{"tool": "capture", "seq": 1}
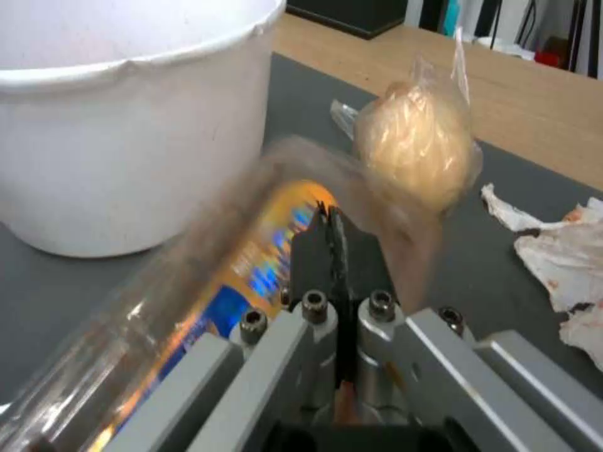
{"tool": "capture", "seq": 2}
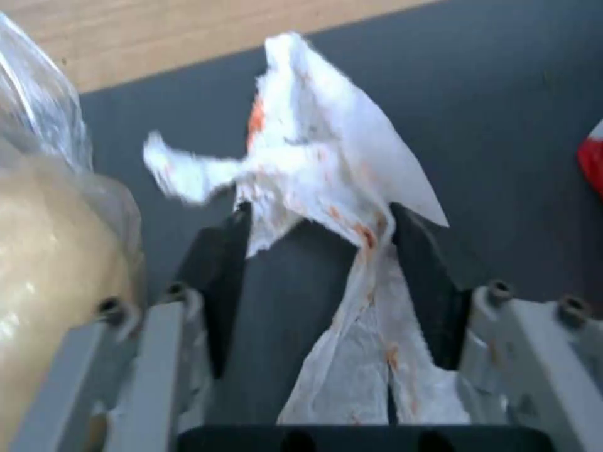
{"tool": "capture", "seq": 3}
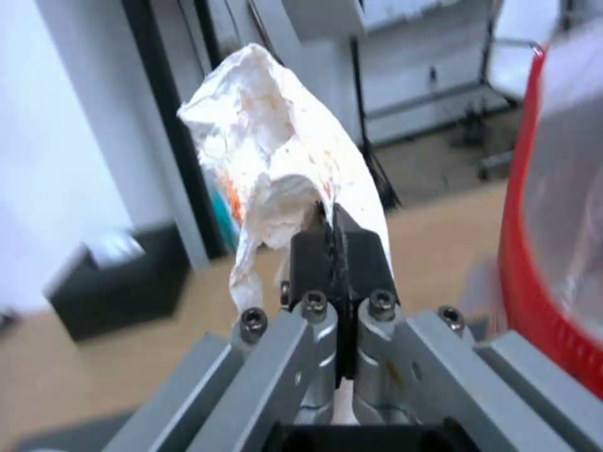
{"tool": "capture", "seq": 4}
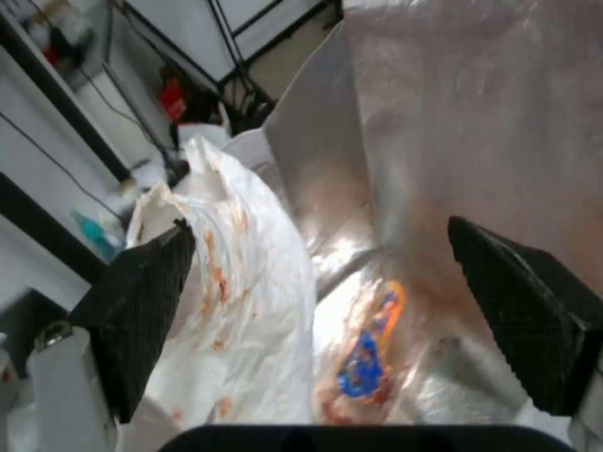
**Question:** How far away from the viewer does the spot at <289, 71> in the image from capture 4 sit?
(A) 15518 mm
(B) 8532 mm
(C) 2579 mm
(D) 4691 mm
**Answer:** (C) 2579 mm

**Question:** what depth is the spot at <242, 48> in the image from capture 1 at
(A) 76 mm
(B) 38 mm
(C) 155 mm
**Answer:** (C) 155 mm

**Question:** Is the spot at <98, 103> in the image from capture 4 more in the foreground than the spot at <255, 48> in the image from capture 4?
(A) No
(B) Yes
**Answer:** (B) Yes

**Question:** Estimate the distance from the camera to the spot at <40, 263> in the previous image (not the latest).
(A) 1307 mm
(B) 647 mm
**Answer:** (B) 647 mm

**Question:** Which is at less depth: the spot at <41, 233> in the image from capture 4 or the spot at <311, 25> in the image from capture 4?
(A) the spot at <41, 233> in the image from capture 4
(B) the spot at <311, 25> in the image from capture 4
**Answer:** (A) the spot at <41, 233> in the image from capture 4

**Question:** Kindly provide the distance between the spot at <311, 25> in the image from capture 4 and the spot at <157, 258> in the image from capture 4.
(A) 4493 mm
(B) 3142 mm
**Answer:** (B) 3142 mm

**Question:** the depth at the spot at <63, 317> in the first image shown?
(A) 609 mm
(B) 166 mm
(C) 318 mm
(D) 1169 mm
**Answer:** (B) 166 mm

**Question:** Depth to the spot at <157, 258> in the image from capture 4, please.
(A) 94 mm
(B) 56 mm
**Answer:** (A) 94 mm

